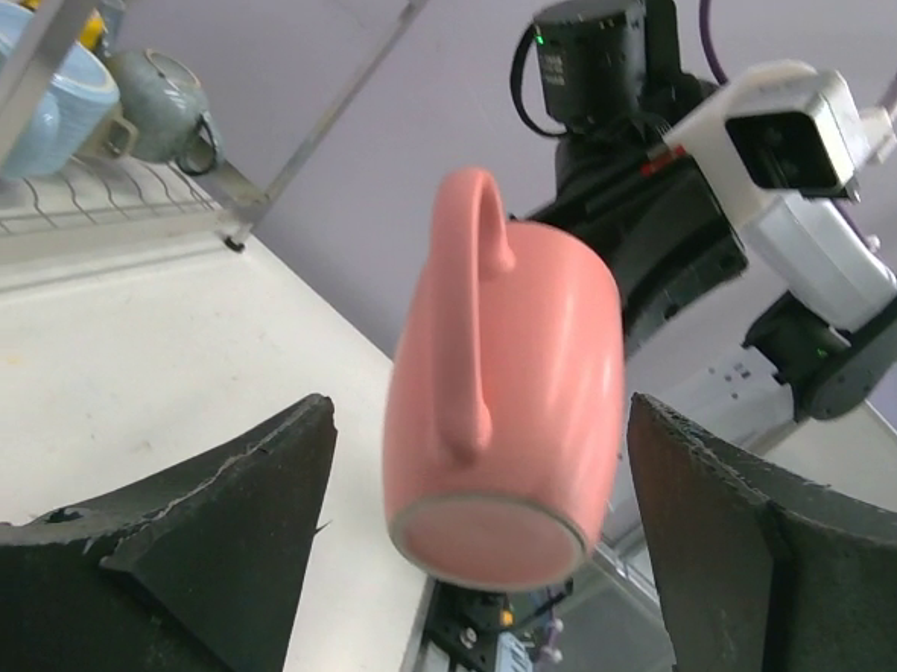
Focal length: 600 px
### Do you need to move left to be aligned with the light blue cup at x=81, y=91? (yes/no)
yes

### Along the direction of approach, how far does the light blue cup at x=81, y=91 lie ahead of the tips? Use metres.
0.320 m

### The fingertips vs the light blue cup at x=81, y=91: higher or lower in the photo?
lower

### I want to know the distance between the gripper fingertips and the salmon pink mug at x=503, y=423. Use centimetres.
1.0 cm

